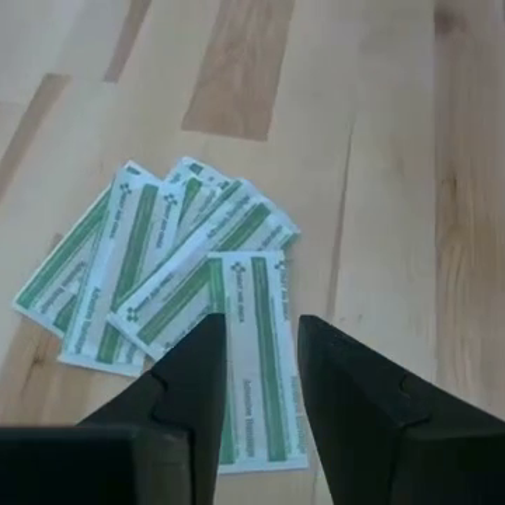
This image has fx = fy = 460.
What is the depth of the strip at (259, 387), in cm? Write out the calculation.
Actual size ≈ 9.1 cm
Edge pixels: (253, 253), (264, 471)
Apparent size = sqrt((264 - 253)^2 + (471 - 253)^2) = 218 px
Distance = focal length * actual size / apparent size = 460 * 9.1 / 218 = 19.2 cm
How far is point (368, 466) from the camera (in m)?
0.07
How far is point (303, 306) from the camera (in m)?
0.20
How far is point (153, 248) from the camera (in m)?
0.21
